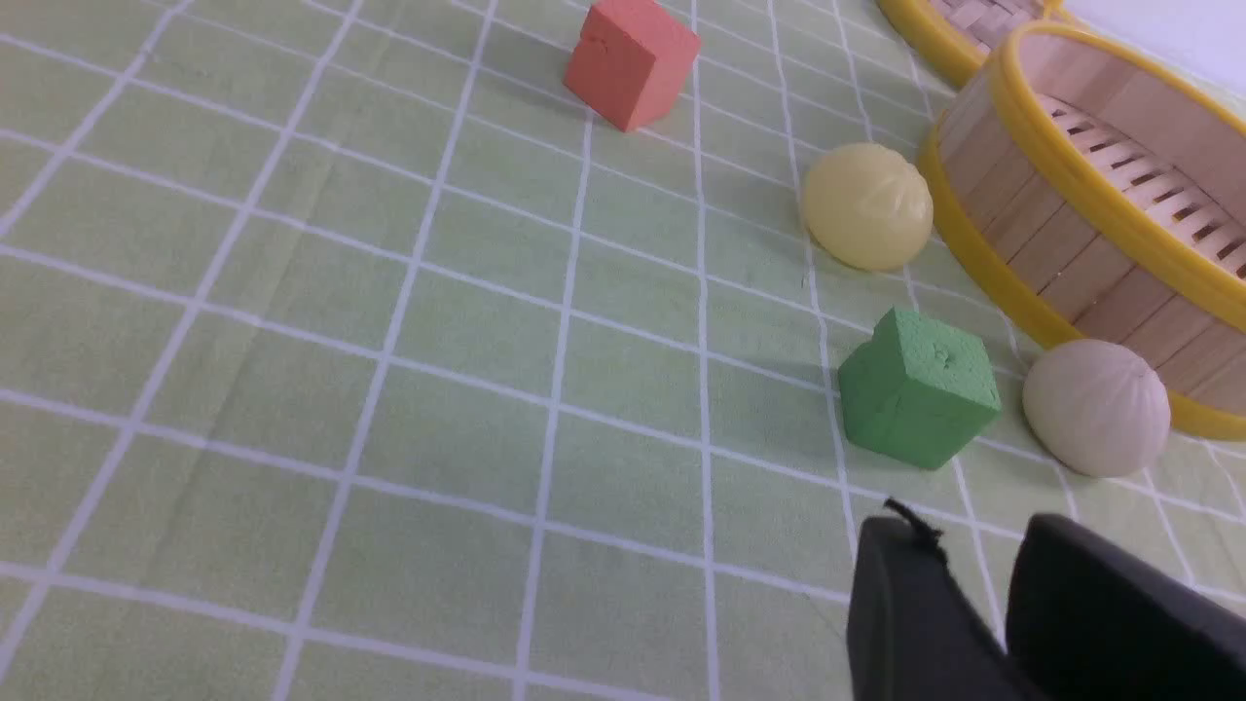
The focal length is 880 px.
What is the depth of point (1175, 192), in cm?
49.4
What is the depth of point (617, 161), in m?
0.339
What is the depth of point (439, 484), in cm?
21.7
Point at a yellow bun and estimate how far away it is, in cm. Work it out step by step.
Pixel: (867, 205)
Edge pixels: (821, 159), (916, 254)
Span in the image = √((916 − 821)² + (254 − 159)²) = 134 px
True span ≈ 5.3 cm
Depth = focal length × true span / span in the image = 880 × 5.3 / 134 = 34.8 cm
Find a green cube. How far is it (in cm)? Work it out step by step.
Pixel: (919, 395)
Edge pixels: (844, 362), (992, 419)
Span in the image = √((992 − 844)² + (419 − 362)²) = 159 px
True span ≈ 5.0 cm
Depth = focal length × true span / span in the image = 880 × 5.0 / 159 = 27.7 cm
